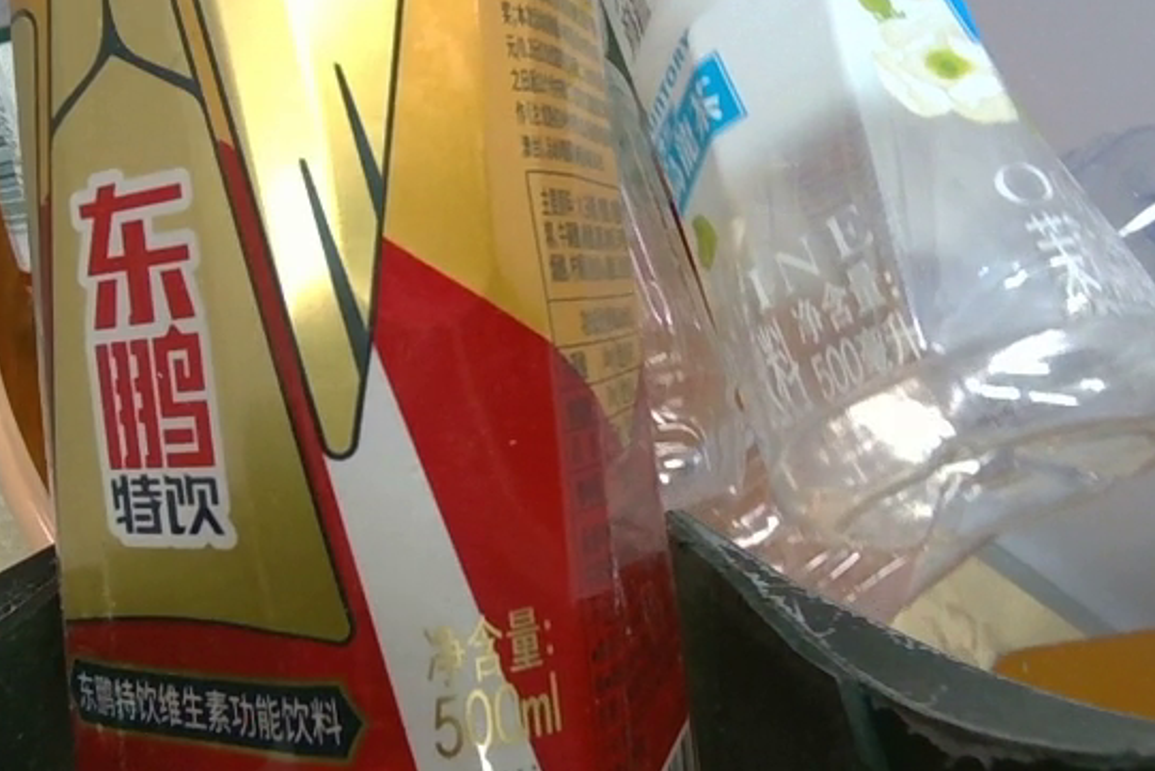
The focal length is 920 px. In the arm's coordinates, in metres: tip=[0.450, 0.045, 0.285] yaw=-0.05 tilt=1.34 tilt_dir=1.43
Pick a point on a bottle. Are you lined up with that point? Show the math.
Bottle: at (970, 364)
Spot straight below the gripper: (400, 527)
Offset right in the picture ≈ 0.071 m
Offset up in the picture ≈ 0.019 m
Picture right, in the arm's axes = (cos(yaw), sin(yaw)) = (cos(-0.05), sin(-0.05)) = (0.999, -0.050)
Picture up, in the arm's axes = (-sin(yaw), cos(yaw)) = (0.050, 0.999)
Move = offset right * picture right + offset up * picture up = 0.071 * (0.999, -0.050) + 0.019 * (0.050, 0.999) = (0.072, 0.015) m
Target = tip + move = (0.450, 0.045) + (0.072, 0.015) = (0.522, 0.060) m
Length of the move = sqrt(0.072^2 + 0.015^2) = 0.074 m
Lined up (within 0.02 m)? 0.074 >= 0.02, so no
